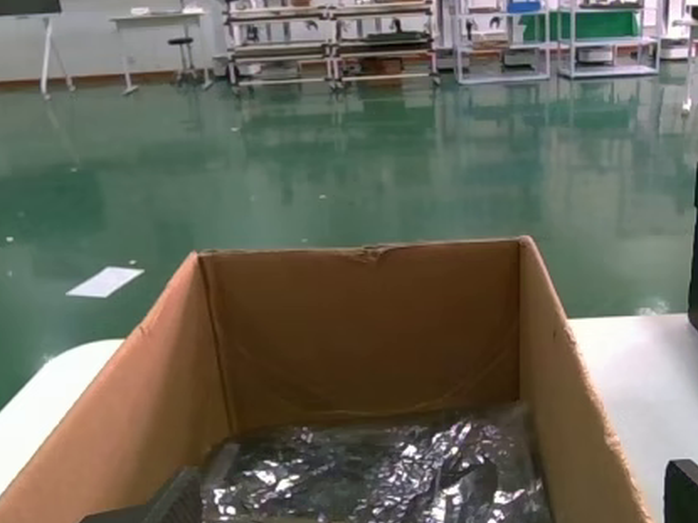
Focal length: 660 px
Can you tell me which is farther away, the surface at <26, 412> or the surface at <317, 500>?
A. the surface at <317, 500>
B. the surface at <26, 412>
B
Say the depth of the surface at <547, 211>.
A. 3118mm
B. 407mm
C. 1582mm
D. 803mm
A
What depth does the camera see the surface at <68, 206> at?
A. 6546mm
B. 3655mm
B
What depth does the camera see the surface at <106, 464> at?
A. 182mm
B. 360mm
B
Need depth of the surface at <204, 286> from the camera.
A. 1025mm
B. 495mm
B
